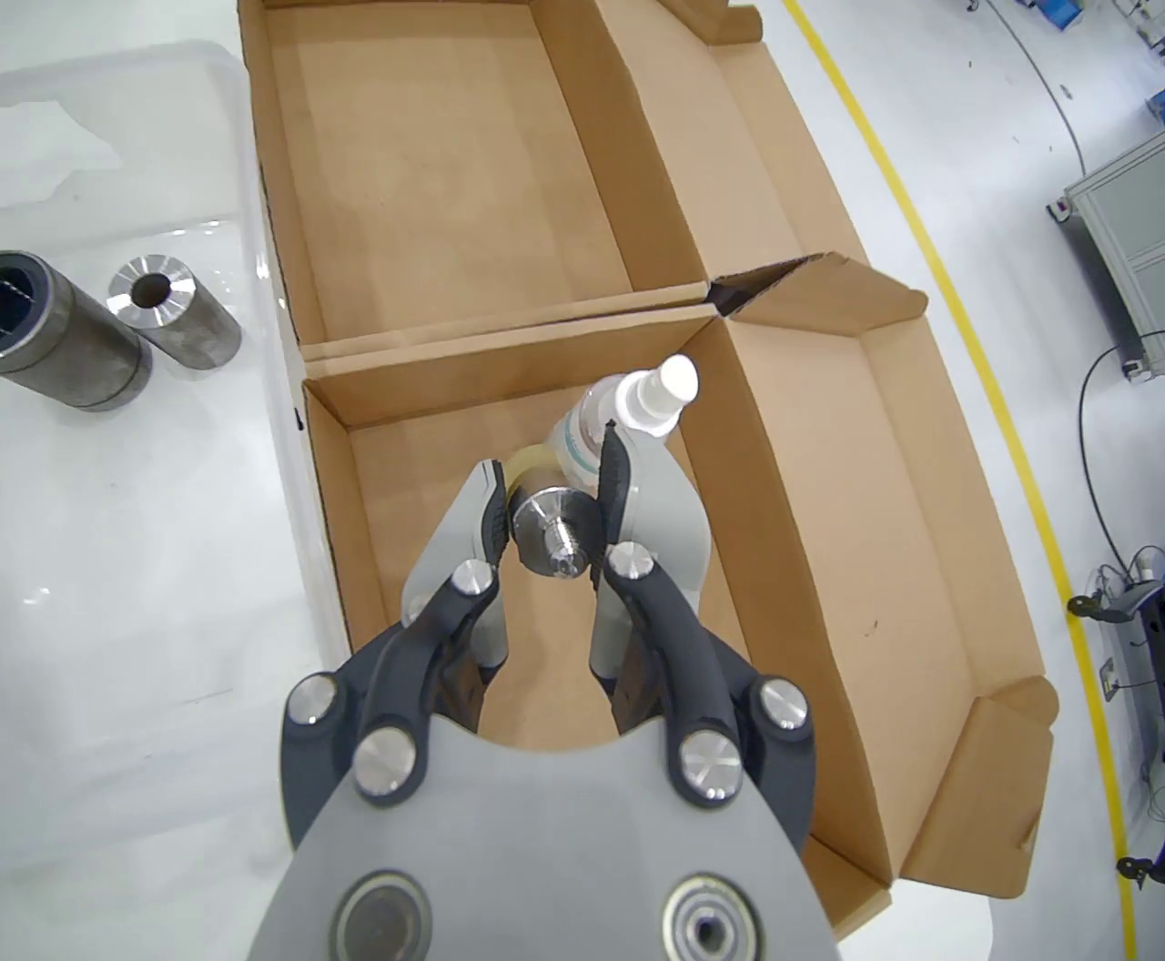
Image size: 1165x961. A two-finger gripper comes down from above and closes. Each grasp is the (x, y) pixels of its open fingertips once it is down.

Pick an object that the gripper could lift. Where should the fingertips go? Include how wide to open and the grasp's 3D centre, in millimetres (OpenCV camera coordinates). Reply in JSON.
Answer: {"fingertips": [[136, 359], [231, 285]], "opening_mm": 60, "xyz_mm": [-198, -74, 217]}

